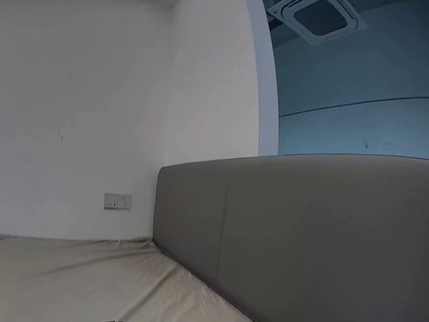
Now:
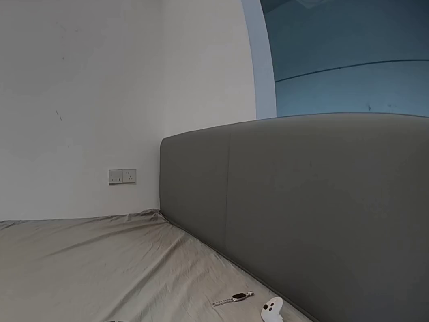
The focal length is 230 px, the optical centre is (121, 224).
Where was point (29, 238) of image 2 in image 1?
[18, 255]
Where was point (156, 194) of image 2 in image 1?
[150, 222]
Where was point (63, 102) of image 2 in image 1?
[67, 121]
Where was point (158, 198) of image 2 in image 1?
[151, 226]
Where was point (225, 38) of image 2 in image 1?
[233, 71]
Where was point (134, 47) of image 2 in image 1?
[142, 73]
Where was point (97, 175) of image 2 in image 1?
[93, 198]
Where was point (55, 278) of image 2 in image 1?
[41, 300]
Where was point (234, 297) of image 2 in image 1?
out of view
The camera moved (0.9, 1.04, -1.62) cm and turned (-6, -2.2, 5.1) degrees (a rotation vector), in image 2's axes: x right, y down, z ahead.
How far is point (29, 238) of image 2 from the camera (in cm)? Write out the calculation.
In image 1: (18, 255)
Lens distortion: too large to triangulate
Depth ~ 107.9 cm
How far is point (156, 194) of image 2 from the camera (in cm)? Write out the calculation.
In image 1: (150, 222)
Lens distortion: small
With the camera's turn undone = (150, 222) rotated by (6, 2.2, -5.1) degrees = (158, 195)
Disparity in x = 158 - 156 = 2 px, too small to triangulate
Depth ~ 154.0 cm
